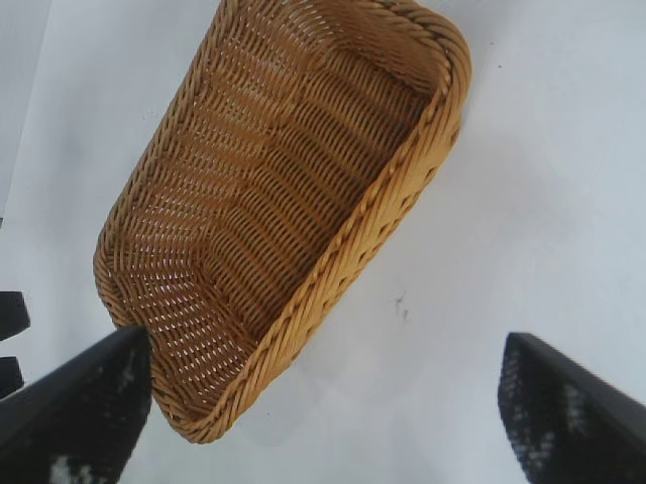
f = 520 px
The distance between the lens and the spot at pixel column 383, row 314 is 34 centimetres.
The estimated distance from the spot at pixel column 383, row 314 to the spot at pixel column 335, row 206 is 8 centimetres.
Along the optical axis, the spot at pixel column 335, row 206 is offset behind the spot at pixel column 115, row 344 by 26 centimetres.
